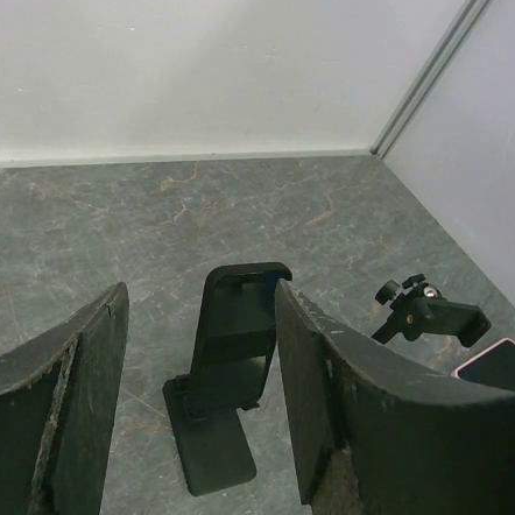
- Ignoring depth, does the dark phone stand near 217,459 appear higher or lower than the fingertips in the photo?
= lower
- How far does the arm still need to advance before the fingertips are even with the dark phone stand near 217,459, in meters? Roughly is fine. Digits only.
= 0.03
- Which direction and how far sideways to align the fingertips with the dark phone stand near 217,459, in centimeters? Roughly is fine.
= right 1
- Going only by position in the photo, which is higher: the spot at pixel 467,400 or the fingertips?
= the fingertips
